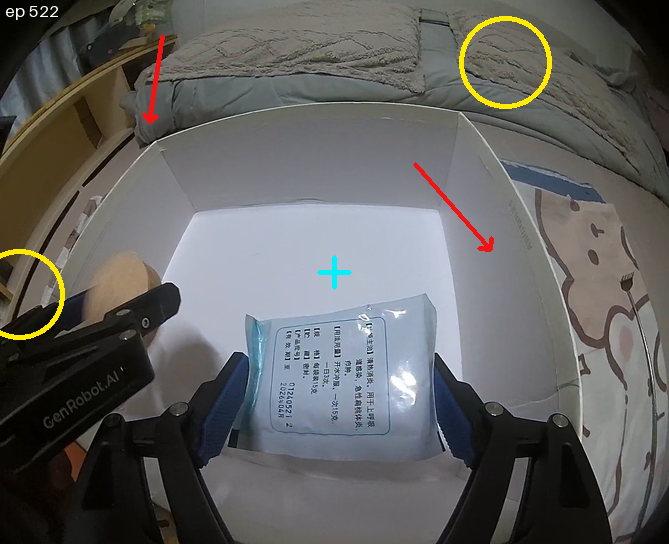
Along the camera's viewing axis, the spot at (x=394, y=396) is 0.09 metres out.
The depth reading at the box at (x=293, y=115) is 0.18 metres.
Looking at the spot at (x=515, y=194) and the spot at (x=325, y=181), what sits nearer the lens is the spot at (x=515, y=194).
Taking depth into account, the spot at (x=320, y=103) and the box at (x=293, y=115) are 0.03 metres apart.
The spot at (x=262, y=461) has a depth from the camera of 0.15 metres.
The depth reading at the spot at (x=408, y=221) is 0.25 metres.
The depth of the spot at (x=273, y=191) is 0.26 metres.
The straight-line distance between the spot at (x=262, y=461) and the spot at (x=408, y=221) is 0.25 metres.
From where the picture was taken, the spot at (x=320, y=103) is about 0.17 metres away.
